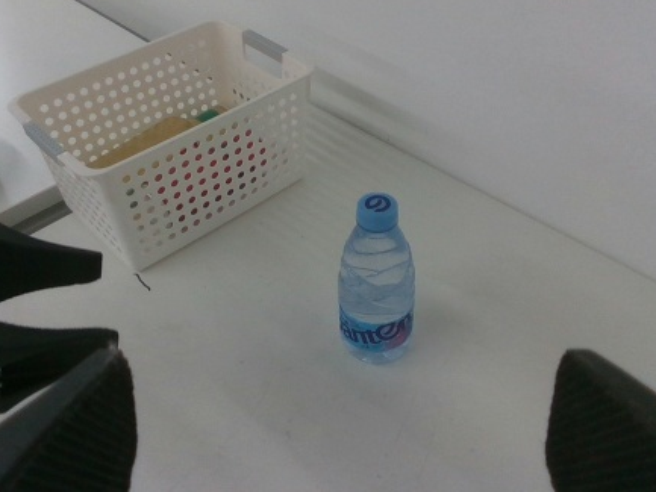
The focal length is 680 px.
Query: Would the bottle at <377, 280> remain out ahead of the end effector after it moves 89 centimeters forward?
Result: no
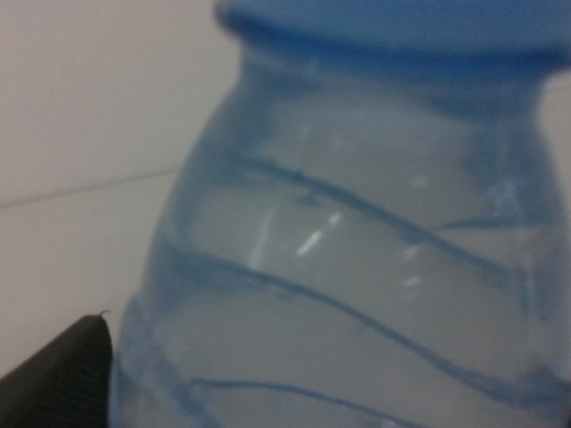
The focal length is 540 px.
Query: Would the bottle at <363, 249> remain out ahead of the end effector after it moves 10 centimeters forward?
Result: yes
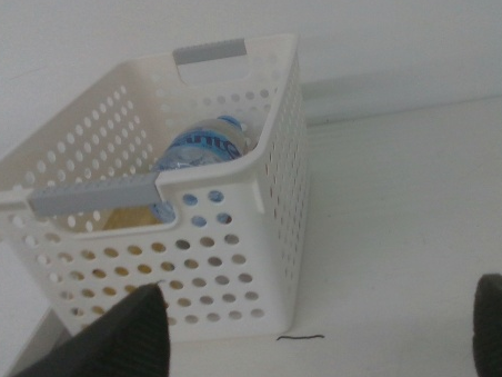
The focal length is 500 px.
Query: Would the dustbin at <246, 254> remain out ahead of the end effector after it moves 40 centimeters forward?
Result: no
